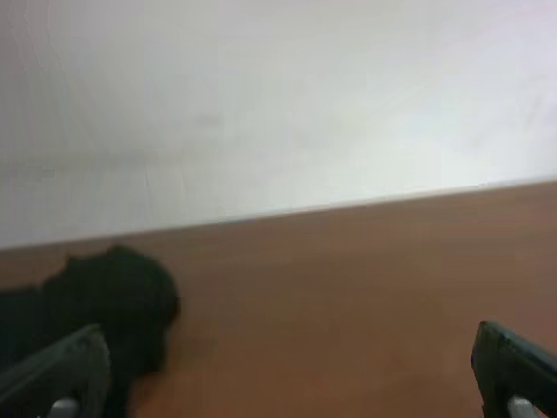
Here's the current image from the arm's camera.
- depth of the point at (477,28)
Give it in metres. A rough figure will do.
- 0.56 metres
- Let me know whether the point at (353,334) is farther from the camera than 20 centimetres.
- yes
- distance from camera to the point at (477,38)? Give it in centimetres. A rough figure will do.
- 56 centimetres
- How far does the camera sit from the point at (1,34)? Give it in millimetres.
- 515 millimetres
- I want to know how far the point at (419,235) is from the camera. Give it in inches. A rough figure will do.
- 21 inches
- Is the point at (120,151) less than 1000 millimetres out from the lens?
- yes
